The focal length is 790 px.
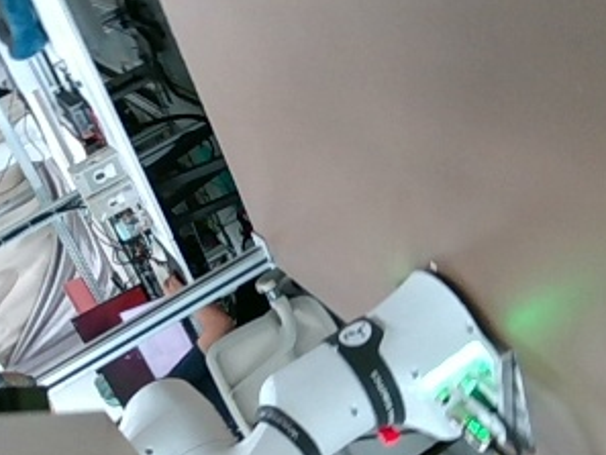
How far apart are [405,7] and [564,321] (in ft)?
1.058

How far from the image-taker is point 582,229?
671mm

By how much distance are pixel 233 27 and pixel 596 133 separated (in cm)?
68.0

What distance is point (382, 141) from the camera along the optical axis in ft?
3.022

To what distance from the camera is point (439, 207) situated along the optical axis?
34.39 inches

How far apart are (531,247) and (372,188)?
0.969 feet

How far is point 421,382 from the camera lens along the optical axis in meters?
0.873

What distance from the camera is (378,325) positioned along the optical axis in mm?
914

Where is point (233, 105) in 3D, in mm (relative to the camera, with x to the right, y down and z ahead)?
(-120, -202, 1353)

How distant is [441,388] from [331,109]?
0.365 metres

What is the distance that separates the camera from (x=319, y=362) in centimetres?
88.8

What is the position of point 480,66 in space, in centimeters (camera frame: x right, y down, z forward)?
(14.3, -13.0, 69.1)

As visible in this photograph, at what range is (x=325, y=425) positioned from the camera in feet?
2.805

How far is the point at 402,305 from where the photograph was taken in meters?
0.924

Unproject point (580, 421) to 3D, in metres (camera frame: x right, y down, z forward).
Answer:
(0.282, 0.200, 0.825)

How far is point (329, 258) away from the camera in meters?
1.305

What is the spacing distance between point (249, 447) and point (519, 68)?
0.465 m
